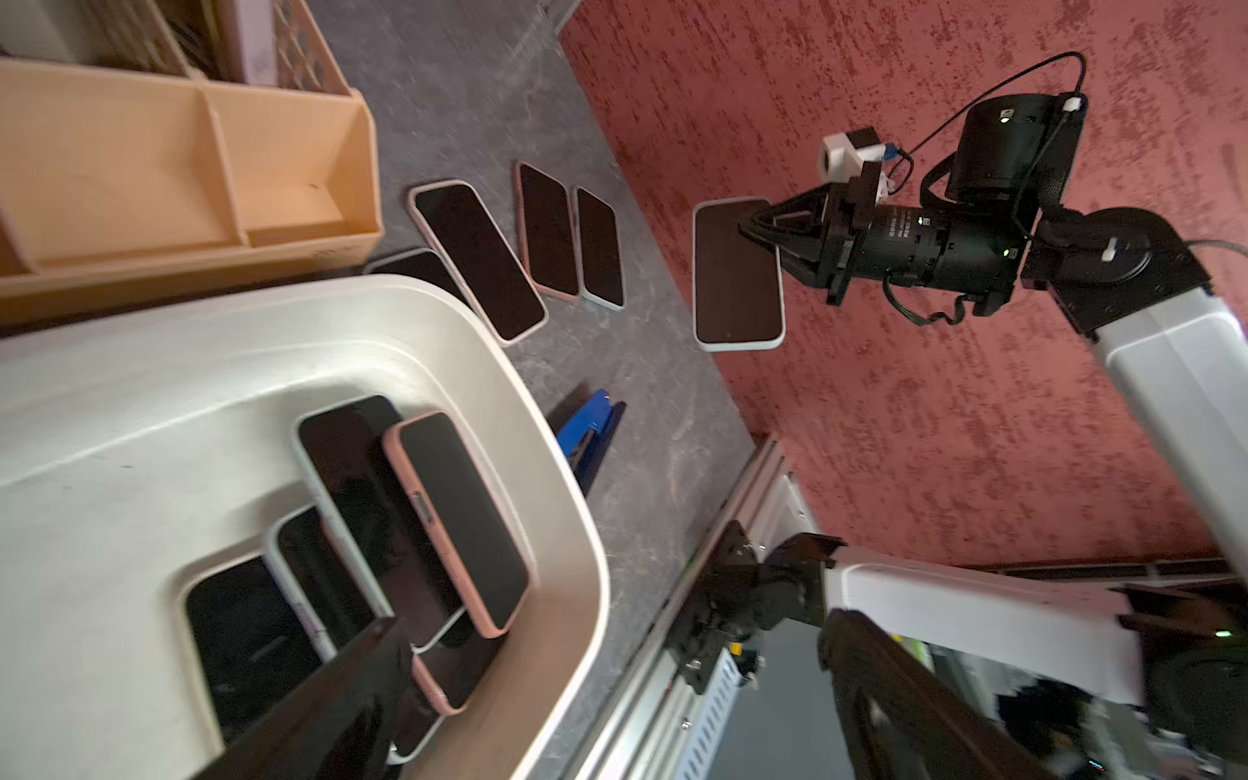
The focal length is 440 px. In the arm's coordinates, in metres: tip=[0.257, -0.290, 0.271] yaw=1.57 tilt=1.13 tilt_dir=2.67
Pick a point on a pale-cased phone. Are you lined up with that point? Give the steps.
Pale-cased phone: at (738, 273)
Going straight down, the gripper lands at: (337, 627)
Error right in the image ≈ 0.213 m
Error up in the image ≈ 0.259 m
Image right, in the arm's axes = (cos(yaw), sin(yaw)) = (cos(1.57), sin(1.57)) = (0.001, 1.000)
Image up, in the arm's axes = (-sin(yaw), cos(yaw)) = (-1.000, 0.001)
Move = error right × image right + error up × image up = 0.213 × (0.001, 1.000) + 0.259 × (-1.000, 0.001) = (-0.259, 0.213) m
New position = tip + move = (0.257, -0.290) + (-0.259, 0.213) = (-0.002, -0.077) m
Length of the move = √((-0.259)² + 0.213²) = 0.335 m
Lined up (within 0.02 m)? 0.335 ≥ 0.02, so no
